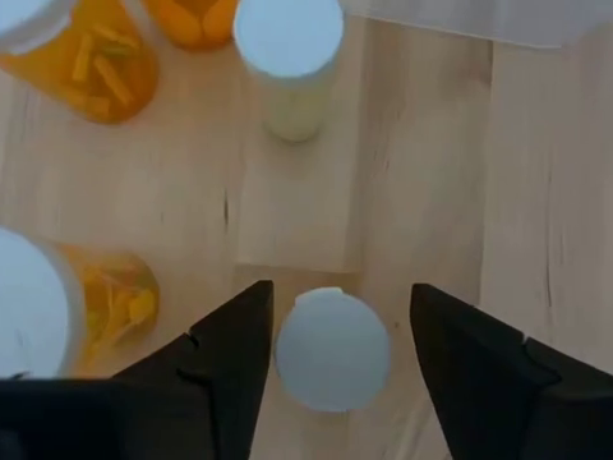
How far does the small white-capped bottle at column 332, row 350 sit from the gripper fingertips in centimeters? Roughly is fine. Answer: 2 centimeters
